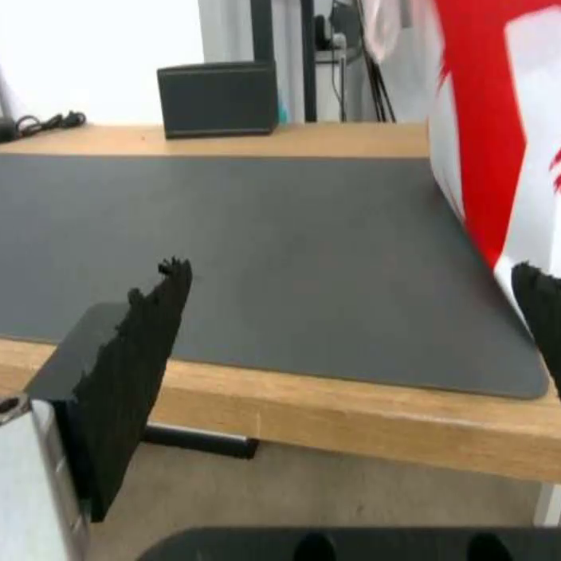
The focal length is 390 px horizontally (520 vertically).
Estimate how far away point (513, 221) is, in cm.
21.8
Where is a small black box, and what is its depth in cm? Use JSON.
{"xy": [208, 100], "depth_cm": 70.2}
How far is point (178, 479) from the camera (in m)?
1.19
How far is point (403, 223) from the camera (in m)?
0.36
